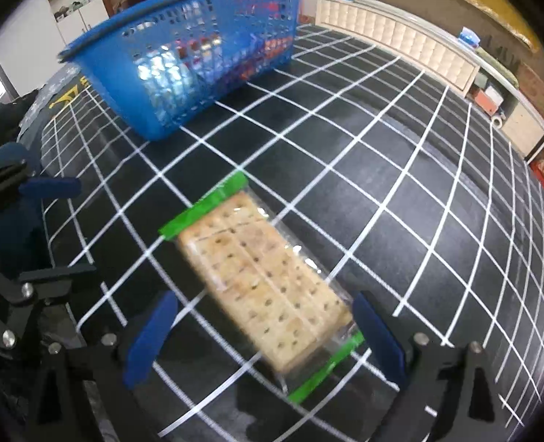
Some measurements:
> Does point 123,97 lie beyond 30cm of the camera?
No
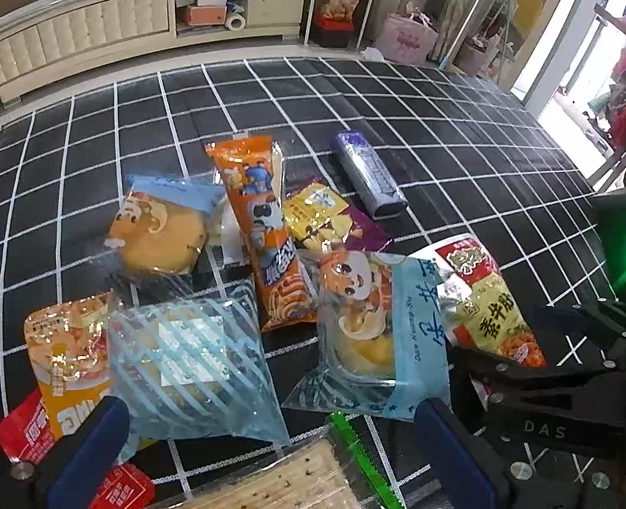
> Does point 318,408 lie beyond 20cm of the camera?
No
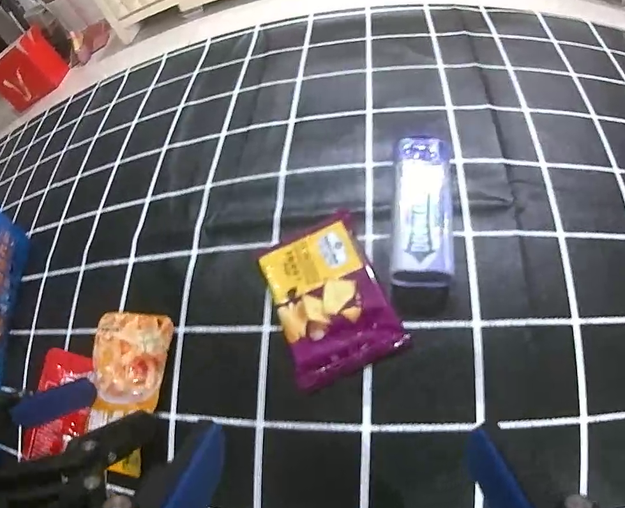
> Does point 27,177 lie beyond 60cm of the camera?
No
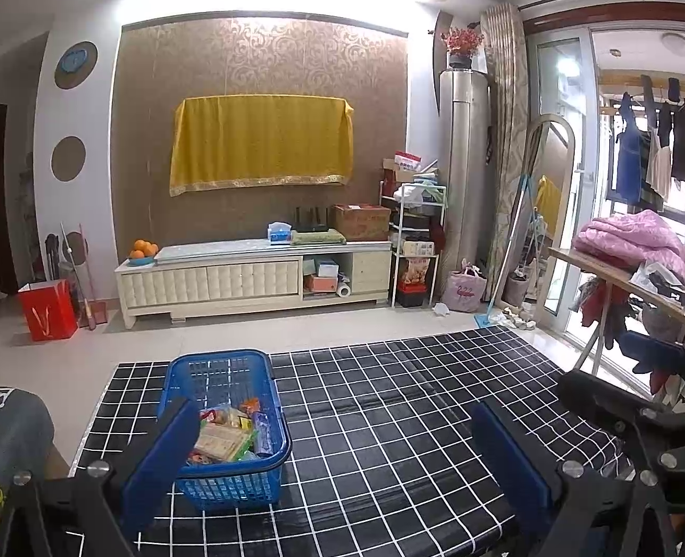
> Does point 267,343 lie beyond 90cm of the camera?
Yes
